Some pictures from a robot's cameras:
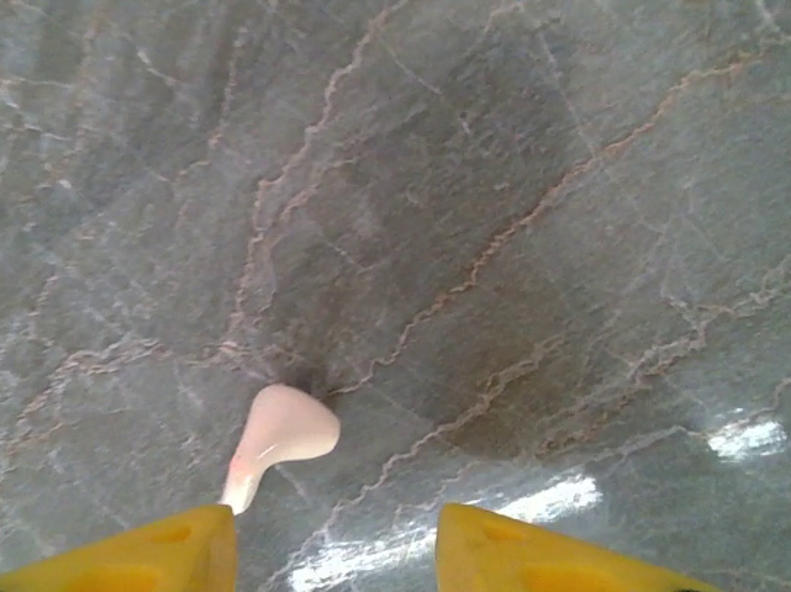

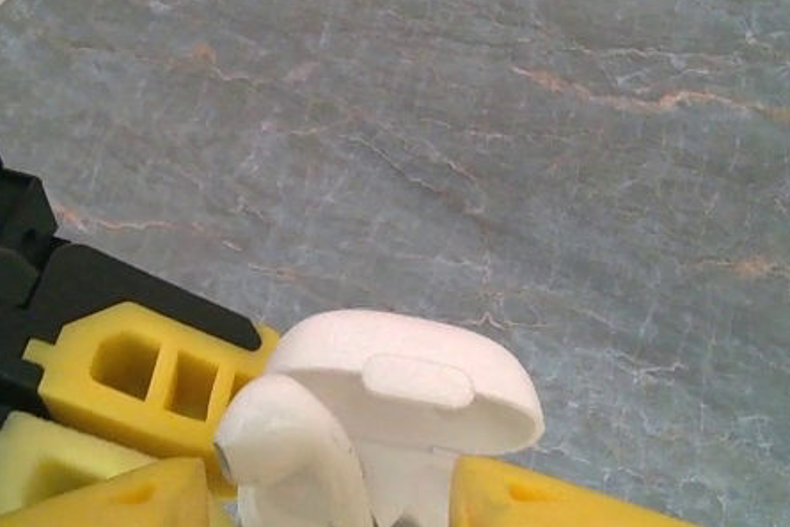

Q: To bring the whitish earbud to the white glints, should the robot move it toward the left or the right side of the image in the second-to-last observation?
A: right
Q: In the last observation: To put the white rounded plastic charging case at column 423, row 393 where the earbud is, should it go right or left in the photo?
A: left
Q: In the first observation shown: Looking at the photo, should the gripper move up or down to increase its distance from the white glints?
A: down
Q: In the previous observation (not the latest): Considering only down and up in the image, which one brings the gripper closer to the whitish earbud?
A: up
